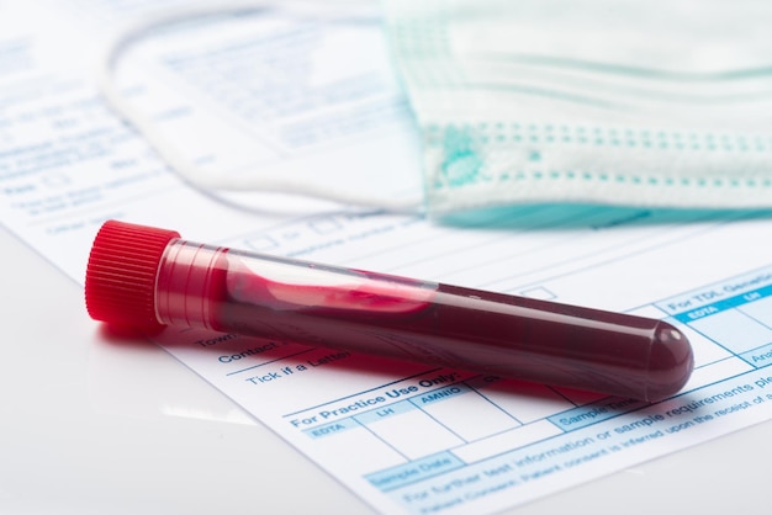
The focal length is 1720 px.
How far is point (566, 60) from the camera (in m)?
0.36
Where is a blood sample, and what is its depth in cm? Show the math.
Location: (376, 314)
Edge pixels: (90, 265), (692, 364)
Size in pixels = sqrt((692 - 90)**2 + (364 - 265)**2) = 610 px
Physical size ~ 9.8 cm
Distance = focal length * physical size / size in pixels = 1720 * 9.8 / 610 = 27.6 cm
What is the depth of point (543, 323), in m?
0.27
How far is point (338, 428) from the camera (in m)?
0.27
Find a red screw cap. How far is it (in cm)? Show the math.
Location: (125, 274)
Edge pixels: (115, 323), (135, 224)
Size in pixels = sqrt((135 - 115)**2 + (323 - 224)**2) = 101 px
Physical size ~ 1.6 cm
Distance = focal length * physical size / size in pixels = 1720 * 1.6 / 101 = 27.2 cm
